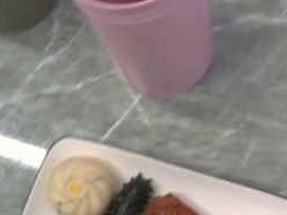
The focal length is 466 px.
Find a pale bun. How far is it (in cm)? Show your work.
Position in the image: (83, 187)
Endpoints: (52, 168), (108, 204)
Size in the image = sqrt((108 - 52)^2 + (204 - 168)^2) = 67 px
Actual size: about 5.9 cm
Depth = focal length * actual size / size in the image = 466 * 5.9 / 67 = 41.0 cm
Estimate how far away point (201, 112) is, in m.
0.456
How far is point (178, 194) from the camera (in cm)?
42.3
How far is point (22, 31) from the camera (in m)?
0.492
